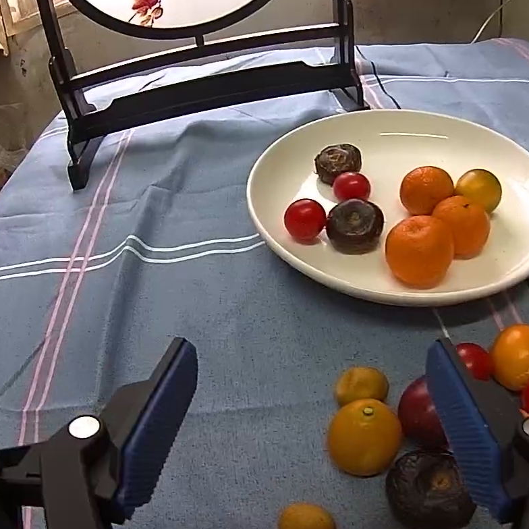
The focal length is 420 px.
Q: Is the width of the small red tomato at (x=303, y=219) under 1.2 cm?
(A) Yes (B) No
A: (B)
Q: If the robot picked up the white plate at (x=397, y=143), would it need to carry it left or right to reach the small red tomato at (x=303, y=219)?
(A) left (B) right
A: (A)
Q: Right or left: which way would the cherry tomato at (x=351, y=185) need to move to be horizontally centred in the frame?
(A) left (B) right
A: (A)
